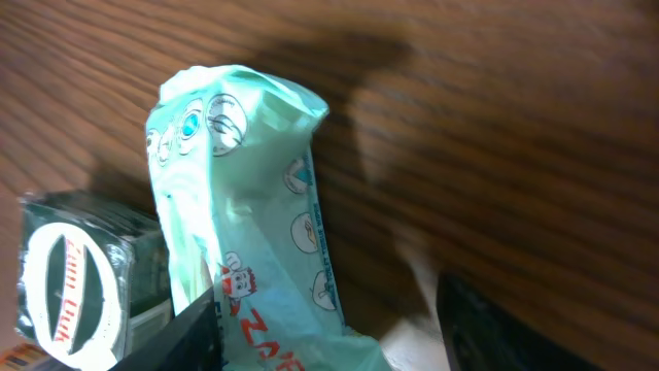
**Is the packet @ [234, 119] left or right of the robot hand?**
Left.

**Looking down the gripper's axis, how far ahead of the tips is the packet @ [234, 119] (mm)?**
9 millimetres.

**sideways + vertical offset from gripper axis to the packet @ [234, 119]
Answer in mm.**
Left: 22 millimetres, up: 52 millimetres.

